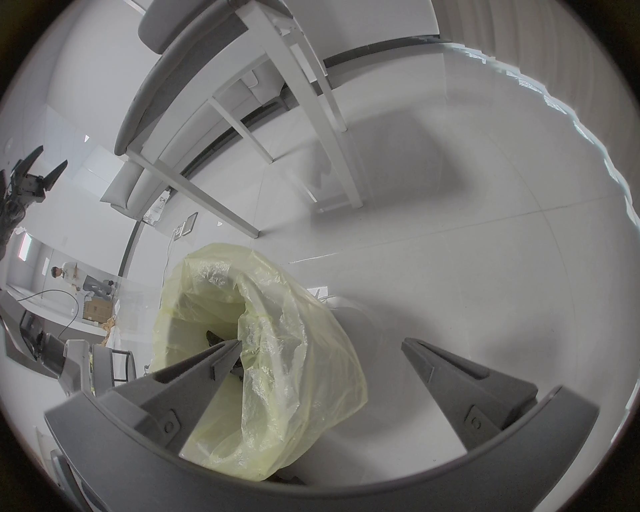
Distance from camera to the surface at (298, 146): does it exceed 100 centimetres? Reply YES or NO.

NO

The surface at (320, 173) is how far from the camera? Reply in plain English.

Looks like 51.1 centimetres.

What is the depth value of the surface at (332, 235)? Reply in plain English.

The camera is 41.0 centimetres from the surface at (332, 235).

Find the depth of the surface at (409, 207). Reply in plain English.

Looks like 34.7 centimetres.

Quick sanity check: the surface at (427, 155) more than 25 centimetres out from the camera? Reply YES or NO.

YES

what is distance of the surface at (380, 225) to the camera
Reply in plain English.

That's 36.4 centimetres.

